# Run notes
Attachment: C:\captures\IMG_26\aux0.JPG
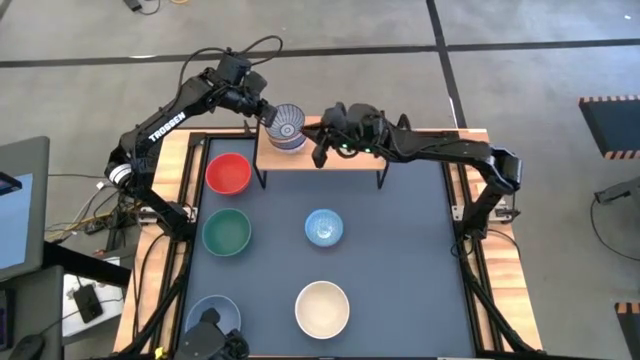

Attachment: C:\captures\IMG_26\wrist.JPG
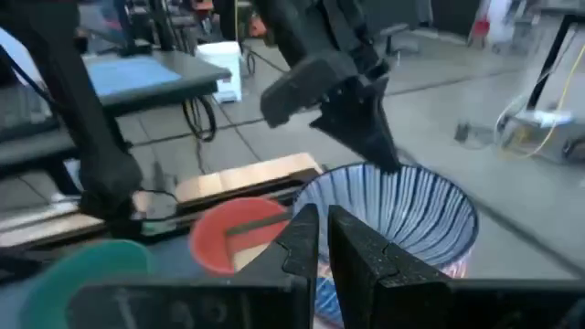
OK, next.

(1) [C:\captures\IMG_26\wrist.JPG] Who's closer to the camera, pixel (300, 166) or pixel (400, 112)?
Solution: pixel (300, 166)
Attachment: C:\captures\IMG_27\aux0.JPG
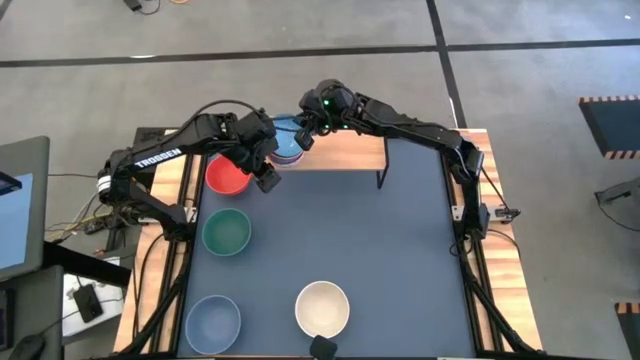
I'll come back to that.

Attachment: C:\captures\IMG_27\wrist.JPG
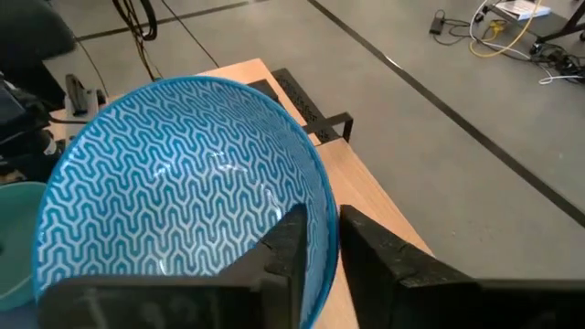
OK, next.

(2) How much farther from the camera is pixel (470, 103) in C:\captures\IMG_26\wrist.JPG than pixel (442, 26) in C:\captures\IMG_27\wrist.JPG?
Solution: 0.41 meters
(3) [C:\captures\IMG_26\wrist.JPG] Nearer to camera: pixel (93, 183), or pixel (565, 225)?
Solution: pixel (93, 183)
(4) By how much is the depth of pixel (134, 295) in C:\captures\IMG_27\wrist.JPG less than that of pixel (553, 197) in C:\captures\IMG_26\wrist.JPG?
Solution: 1.65 meters
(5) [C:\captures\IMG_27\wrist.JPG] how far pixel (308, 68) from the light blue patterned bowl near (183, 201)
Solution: 1.97 meters
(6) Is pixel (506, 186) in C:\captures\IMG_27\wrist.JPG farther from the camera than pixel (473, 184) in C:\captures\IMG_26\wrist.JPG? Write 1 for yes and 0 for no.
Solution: 0
